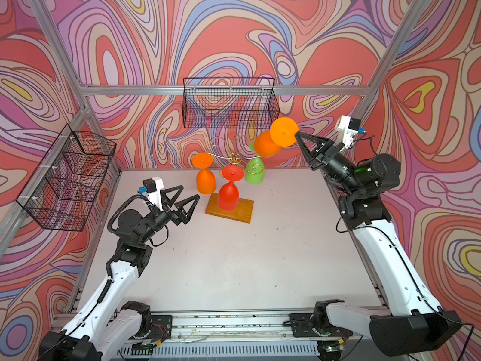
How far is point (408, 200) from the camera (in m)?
0.758
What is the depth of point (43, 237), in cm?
73.1
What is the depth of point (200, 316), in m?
0.775
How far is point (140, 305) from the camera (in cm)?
67.2
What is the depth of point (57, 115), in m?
0.805
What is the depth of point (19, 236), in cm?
63.7
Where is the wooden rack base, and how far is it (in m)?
(243, 211), 1.043 m
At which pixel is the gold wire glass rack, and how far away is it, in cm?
(240, 141), 116.0 cm
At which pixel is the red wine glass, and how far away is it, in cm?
(228, 193), 79.9 cm
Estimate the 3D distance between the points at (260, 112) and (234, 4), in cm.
42.5
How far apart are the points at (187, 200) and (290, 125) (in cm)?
33.6
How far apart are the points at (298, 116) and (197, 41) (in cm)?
56.1
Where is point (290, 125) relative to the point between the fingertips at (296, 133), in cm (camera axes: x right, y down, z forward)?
-1.7, -2.0, -0.2
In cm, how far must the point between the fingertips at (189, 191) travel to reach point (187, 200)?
6.7
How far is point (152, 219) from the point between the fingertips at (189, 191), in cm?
13.9
